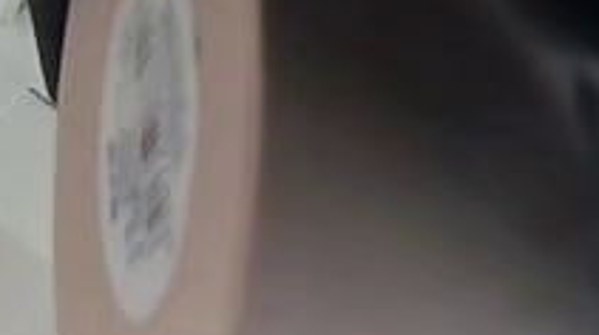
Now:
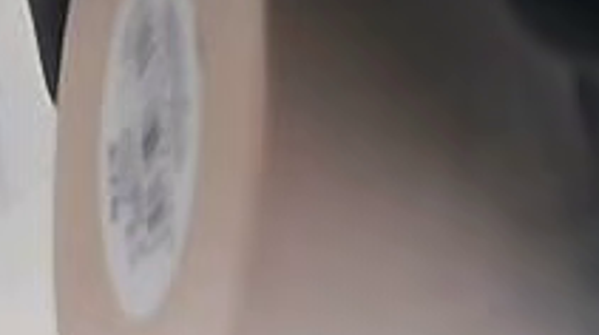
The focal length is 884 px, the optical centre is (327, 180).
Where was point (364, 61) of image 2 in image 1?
moved
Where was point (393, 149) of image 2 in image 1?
moved
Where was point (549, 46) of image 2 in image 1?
on the gripper
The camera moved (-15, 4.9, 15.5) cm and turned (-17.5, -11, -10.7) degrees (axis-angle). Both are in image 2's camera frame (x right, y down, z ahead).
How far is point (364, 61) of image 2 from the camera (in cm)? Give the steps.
Match in image 1: it moved, so can't triangulate
Depth ≈ 7.1 cm
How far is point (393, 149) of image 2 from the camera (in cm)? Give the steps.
Match in image 1: it moved, so can't triangulate
Depth ≈ 7.1 cm
